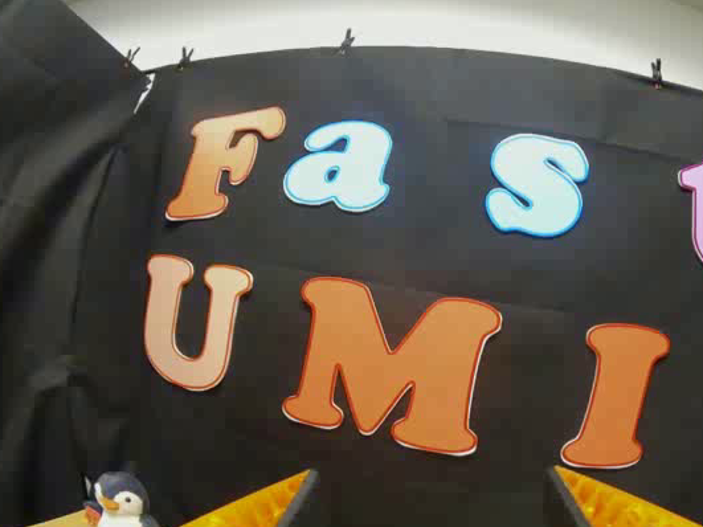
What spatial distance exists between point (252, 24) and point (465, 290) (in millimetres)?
1412

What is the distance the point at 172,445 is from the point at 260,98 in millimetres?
1070

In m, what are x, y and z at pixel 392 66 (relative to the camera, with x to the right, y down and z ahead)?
(0.082, -0.593, 1.034)

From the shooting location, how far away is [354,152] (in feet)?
3.16

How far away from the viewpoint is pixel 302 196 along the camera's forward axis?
3.187 feet

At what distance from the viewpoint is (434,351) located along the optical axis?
75.6cm

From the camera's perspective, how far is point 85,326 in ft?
3.55

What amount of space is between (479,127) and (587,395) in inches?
26.44

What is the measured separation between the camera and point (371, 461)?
2.430ft

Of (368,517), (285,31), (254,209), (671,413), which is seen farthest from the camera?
(285,31)

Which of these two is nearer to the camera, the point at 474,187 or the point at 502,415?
the point at 502,415

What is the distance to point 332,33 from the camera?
1.23 metres

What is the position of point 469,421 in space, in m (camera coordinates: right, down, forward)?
(0.202, 0.324, 0.705)

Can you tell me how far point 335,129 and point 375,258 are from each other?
0.40 metres

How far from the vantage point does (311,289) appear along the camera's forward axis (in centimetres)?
87.6

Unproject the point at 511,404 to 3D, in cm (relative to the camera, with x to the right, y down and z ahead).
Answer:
(27.7, 28.6, 69.0)

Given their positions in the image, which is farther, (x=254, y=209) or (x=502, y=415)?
(x=254, y=209)

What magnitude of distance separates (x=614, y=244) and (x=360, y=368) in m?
0.56

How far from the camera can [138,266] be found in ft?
3.66

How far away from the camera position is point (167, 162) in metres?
1.21

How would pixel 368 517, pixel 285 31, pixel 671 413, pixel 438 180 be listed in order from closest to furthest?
1. pixel 671 413
2. pixel 368 517
3. pixel 438 180
4. pixel 285 31

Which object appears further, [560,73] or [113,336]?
[113,336]

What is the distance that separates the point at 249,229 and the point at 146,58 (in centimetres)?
132.5
